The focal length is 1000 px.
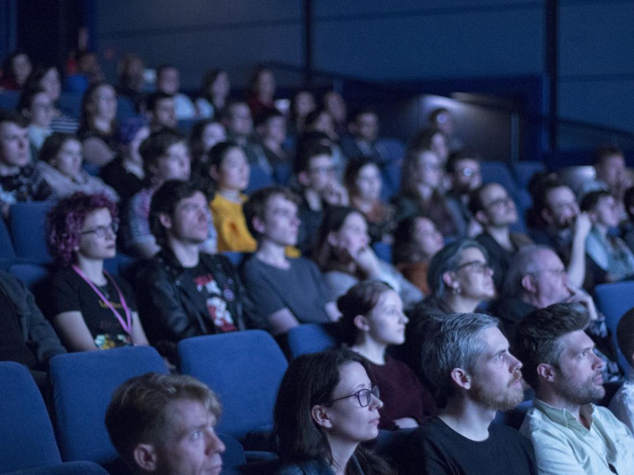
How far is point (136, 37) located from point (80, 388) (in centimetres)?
665

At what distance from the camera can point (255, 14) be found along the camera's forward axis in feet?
25.5

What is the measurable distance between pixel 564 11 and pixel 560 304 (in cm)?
444

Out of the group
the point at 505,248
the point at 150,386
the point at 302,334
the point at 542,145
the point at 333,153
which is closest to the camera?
the point at 150,386

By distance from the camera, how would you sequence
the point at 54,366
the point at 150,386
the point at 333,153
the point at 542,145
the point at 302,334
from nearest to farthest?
the point at 150,386, the point at 54,366, the point at 302,334, the point at 333,153, the point at 542,145

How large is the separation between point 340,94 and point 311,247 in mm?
3476

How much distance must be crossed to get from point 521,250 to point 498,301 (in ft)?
0.73

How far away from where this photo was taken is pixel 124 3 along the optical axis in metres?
8.49

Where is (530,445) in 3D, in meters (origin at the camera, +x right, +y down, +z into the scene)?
(0.48, 0.47, 2.21)

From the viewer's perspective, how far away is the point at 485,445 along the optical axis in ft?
6.86

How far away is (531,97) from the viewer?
6552 mm

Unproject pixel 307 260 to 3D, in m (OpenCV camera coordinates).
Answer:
(-0.03, 0.08, 3.62)

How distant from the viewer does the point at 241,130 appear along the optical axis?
5690 mm

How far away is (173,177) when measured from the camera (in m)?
3.94

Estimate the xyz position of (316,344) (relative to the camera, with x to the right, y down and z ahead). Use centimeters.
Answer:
(0, 30, 283)

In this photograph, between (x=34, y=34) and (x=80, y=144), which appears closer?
(x=80, y=144)

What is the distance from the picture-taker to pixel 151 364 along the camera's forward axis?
2.40 m

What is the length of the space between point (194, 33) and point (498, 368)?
6445mm

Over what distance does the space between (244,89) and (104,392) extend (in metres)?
5.58

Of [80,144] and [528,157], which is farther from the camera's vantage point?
[528,157]

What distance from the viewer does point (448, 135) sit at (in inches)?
257

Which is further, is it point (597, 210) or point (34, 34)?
point (34, 34)

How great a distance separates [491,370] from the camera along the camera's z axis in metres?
2.10
